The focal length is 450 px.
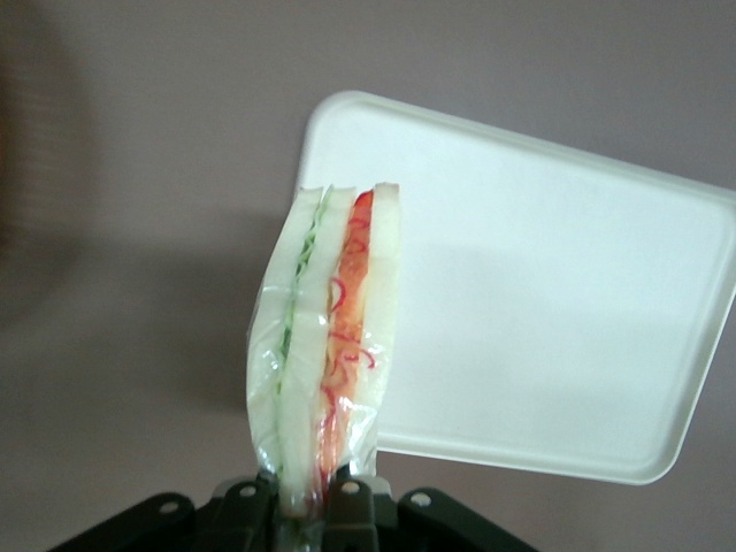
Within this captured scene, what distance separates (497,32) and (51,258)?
360mm

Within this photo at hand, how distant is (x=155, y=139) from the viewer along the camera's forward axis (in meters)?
0.309

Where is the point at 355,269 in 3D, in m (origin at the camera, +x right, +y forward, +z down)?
(-0.005, 0.156, -0.004)

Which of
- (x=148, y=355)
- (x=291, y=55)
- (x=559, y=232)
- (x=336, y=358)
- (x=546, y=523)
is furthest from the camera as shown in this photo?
(x=546, y=523)

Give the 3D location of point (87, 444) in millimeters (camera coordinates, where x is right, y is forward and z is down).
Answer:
(-216, 338, 124)

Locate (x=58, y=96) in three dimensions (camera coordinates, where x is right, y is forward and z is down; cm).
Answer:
(-20.8, 29.5, -12.4)

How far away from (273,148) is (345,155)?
5.2cm

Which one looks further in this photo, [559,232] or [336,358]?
[559,232]

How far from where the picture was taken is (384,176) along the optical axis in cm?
33.2

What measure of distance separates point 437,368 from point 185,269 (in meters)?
0.209

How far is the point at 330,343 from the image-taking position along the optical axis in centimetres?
14.1

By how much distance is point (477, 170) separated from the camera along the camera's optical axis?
0.341 m

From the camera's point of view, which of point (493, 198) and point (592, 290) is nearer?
point (493, 198)

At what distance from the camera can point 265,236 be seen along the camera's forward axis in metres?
0.330

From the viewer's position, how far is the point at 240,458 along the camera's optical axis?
35.6 cm

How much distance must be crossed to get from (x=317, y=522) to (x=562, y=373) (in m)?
0.315

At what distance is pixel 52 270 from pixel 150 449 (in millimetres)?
151

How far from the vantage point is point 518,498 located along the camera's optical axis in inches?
15.54

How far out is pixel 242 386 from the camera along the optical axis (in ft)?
1.135

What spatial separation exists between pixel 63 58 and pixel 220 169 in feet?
0.388

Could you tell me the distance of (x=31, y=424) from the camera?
330 millimetres

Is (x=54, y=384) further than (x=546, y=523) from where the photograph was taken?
No

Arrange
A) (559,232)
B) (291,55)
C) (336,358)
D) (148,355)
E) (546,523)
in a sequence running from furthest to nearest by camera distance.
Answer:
1. (546,523)
2. (559,232)
3. (148,355)
4. (291,55)
5. (336,358)
